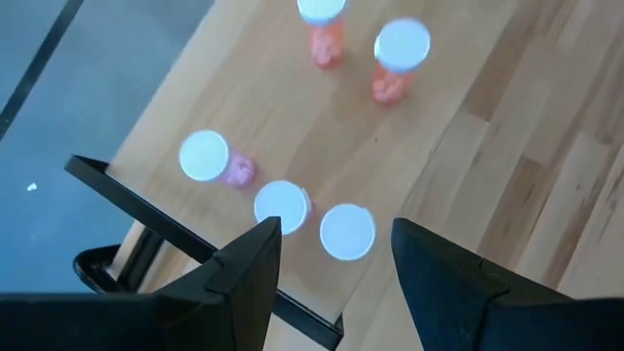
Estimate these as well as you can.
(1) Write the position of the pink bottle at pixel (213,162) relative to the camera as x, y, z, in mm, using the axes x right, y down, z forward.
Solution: -51, -8, 159
